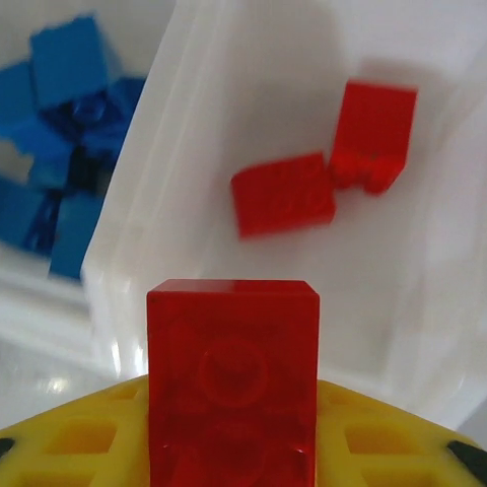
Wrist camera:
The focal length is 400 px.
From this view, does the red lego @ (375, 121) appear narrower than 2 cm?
No.
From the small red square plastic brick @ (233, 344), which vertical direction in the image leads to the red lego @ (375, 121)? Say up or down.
Up.
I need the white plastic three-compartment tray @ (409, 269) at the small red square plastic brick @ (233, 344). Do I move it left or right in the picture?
Left.
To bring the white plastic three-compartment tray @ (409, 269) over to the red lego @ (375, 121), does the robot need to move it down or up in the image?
Up.
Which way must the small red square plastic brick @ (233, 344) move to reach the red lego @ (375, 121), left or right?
Right.
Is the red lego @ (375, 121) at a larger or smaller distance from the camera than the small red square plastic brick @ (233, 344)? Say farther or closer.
Farther.
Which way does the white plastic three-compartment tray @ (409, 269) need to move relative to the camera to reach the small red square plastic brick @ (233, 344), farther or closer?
Closer.
